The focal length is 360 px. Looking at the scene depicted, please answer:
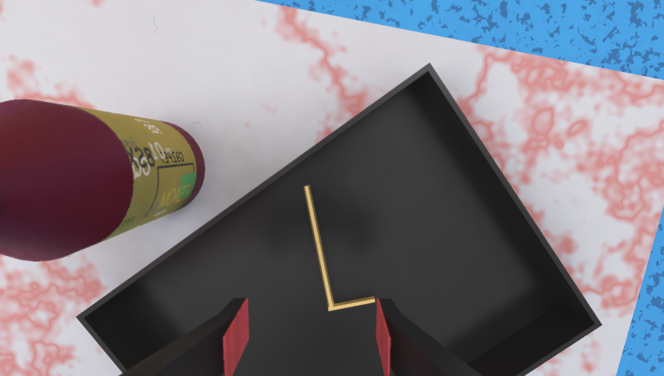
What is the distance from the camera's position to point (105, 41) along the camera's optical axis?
21.6 centimetres

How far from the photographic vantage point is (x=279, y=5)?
0.215 metres

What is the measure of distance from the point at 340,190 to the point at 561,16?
0.171 meters

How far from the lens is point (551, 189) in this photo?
0.751 feet

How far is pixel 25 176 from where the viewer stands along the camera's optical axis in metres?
0.106

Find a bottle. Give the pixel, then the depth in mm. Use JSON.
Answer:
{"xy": [87, 176], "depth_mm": 121}

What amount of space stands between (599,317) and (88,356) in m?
0.337

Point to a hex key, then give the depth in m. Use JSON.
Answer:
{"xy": [322, 261], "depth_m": 0.225}

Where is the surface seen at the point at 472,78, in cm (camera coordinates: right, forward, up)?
(8.6, 22.1, 6.7)

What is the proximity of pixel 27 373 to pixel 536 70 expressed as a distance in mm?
378

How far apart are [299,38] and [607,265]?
243 mm

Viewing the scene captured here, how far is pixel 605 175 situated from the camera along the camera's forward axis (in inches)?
9.00

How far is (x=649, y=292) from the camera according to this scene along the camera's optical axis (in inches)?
9.42

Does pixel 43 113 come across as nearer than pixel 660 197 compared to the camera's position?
Yes

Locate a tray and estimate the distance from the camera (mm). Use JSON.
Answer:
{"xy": [379, 239], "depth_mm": 228}

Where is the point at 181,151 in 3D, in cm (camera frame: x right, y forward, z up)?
(-8.0, 19.3, 1.9)

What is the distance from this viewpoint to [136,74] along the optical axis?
0.716 ft

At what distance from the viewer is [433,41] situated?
0.218 metres

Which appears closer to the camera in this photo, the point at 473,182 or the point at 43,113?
the point at 43,113
